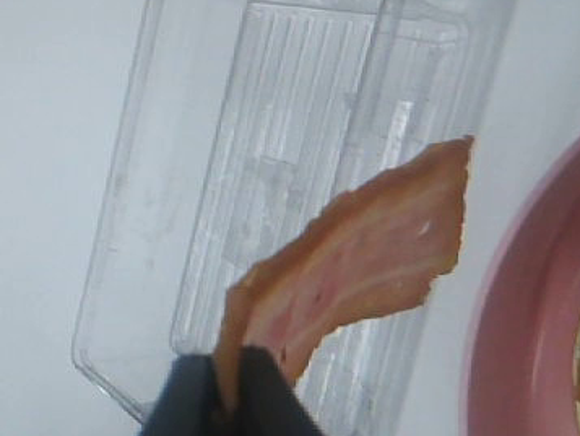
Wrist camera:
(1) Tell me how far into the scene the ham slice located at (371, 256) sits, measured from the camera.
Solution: 13.2 centimeters.
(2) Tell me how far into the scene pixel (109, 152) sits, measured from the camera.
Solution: 45.0 centimeters.
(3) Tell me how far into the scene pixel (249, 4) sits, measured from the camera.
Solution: 37.3 centimeters.
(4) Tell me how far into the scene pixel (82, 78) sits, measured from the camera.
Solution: 47.6 centimeters.
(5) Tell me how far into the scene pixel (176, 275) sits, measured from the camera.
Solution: 39.6 centimeters.
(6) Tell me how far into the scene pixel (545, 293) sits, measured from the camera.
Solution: 24.6 centimeters.
